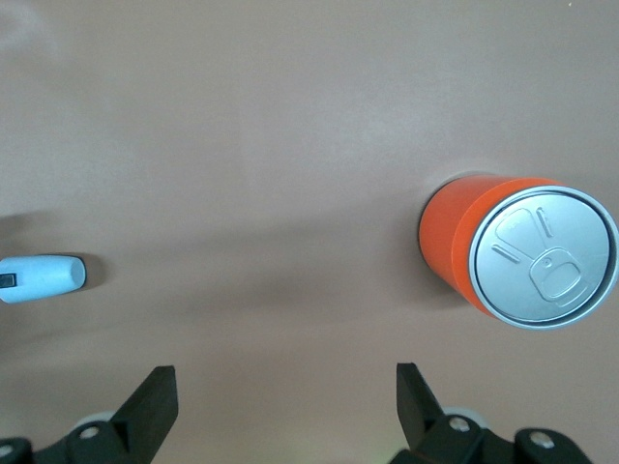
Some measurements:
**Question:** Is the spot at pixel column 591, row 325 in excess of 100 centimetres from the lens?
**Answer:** no

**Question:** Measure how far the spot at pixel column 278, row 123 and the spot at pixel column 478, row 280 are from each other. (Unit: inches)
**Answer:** 14.8 inches

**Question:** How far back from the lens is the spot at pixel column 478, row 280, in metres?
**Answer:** 0.429 metres

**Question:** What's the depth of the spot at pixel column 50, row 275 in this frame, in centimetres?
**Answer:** 61.1 centimetres

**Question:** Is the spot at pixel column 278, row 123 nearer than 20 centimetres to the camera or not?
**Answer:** no

